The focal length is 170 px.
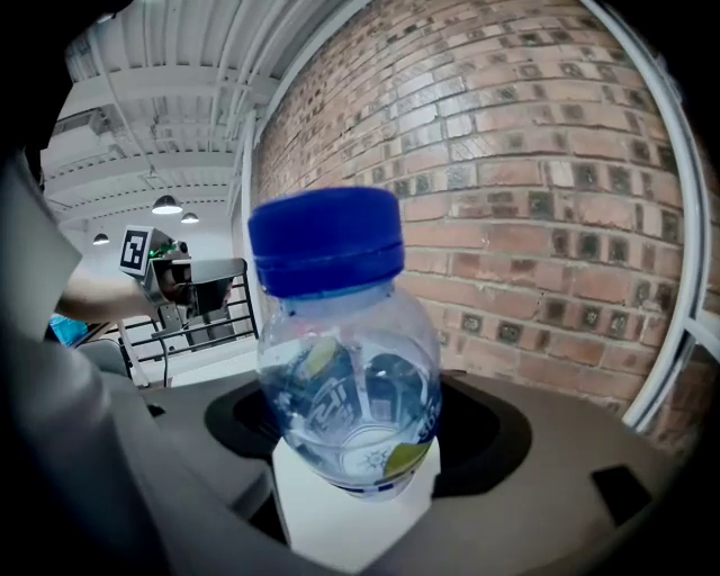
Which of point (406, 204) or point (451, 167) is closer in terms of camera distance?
point (451, 167)

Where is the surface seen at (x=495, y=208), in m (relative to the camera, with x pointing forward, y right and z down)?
(0.257, 0.258, -0.142)

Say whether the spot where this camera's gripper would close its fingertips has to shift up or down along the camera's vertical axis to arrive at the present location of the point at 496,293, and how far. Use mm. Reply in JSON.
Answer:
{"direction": "up", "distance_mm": 34}

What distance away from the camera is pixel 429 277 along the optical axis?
388 mm

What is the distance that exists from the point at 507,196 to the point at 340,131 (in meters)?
0.61

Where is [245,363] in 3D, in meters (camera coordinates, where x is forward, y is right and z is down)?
(0.445, -0.358, 0.254)

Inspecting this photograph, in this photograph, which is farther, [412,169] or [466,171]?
[412,169]

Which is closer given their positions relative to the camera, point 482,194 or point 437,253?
point 482,194

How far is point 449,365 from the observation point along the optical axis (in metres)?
0.38

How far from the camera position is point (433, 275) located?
1.243ft

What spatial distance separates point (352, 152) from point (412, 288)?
1.601 feet

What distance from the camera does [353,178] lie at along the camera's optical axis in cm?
51.0

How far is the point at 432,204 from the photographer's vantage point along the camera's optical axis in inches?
13.71

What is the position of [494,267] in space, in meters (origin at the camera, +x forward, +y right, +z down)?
(0.280, 0.262, -0.031)

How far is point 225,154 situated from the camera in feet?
7.18

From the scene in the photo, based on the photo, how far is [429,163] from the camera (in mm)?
330

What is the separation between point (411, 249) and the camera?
41.2cm

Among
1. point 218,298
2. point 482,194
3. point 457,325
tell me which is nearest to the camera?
point 218,298

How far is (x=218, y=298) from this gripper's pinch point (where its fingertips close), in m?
0.24

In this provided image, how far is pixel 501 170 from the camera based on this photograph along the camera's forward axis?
0.751ft

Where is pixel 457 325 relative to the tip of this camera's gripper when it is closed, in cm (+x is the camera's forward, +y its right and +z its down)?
(24.6, 23.0, 4.5)

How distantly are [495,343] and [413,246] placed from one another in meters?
0.29

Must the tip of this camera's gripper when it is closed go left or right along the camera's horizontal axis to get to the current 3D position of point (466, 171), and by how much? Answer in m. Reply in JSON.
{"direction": "right", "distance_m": 0.225}

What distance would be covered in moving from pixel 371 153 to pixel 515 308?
1.785 feet

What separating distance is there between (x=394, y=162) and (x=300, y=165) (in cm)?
61.6

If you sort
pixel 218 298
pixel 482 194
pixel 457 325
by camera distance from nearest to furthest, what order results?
1. pixel 218 298
2. pixel 482 194
3. pixel 457 325

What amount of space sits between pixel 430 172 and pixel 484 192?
0.13 m
